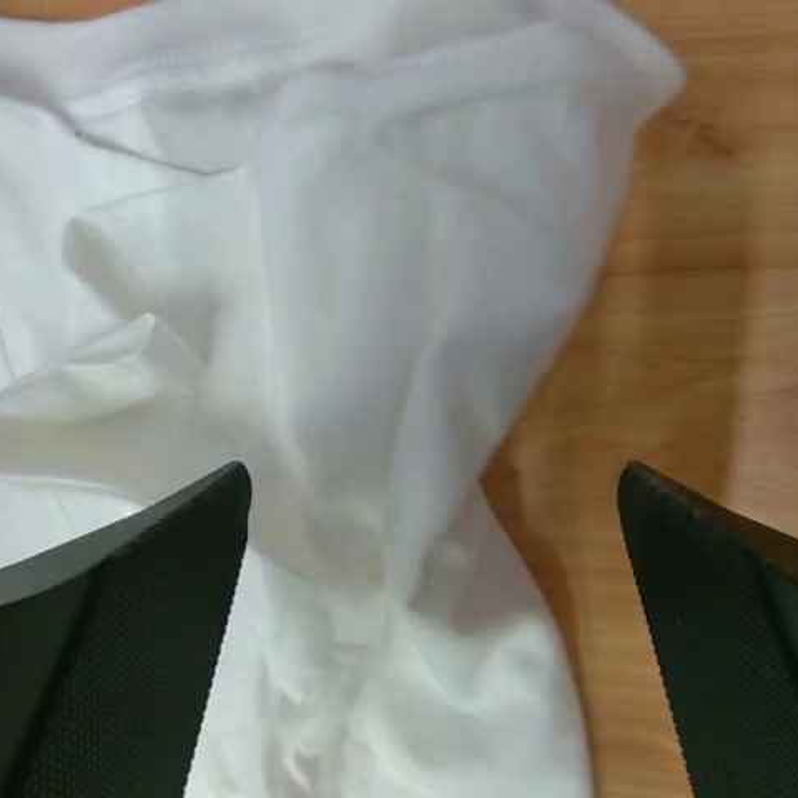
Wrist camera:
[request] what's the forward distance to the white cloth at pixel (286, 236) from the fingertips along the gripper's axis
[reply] The white cloth at pixel (286, 236): 3.6 centimetres.
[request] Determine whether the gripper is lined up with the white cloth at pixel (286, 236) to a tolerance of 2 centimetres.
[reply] nope
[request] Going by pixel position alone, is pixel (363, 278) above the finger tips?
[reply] Yep.
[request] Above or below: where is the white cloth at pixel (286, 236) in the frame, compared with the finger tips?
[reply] The white cloth at pixel (286, 236) appears above the finger tips in the frame.
